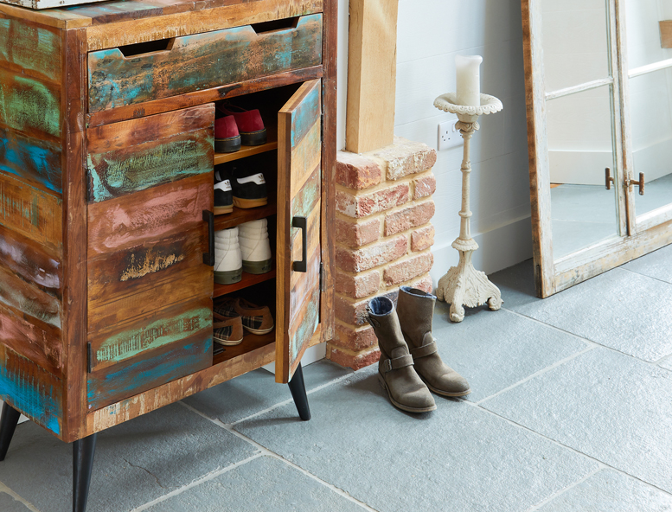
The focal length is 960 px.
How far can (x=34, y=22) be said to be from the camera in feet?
5.53

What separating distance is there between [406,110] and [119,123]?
1.27 metres

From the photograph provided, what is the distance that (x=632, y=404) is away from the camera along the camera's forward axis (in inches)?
98.8

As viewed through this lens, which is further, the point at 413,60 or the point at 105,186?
the point at 413,60

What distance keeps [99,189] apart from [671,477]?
4.57 ft

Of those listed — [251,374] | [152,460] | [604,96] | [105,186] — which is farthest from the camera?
[604,96]

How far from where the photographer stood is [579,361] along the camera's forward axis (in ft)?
8.93

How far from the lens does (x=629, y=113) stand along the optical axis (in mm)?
3333

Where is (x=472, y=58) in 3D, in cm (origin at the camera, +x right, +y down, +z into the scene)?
(39, -57, 279)

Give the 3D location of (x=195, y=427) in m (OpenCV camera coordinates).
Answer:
(-0.34, 0.41, 2.33)

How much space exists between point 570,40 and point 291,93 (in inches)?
53.2

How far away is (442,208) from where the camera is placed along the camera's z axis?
3090mm

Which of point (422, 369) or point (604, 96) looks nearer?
point (422, 369)

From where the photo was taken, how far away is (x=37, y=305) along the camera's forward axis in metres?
1.86

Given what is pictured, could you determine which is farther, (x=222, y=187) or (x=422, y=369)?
(x=422, y=369)

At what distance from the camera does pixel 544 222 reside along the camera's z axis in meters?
3.10

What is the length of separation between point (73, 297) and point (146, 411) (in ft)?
1.14

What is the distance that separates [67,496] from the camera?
2.04 metres

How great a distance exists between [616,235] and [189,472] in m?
1.87

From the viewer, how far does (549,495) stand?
83.9 inches

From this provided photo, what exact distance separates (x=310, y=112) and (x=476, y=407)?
35.4 inches

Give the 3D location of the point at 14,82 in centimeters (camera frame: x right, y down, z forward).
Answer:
(-61, -33, 178)

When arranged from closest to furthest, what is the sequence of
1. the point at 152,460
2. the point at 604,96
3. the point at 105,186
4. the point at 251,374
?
the point at 105,186 → the point at 152,460 → the point at 251,374 → the point at 604,96
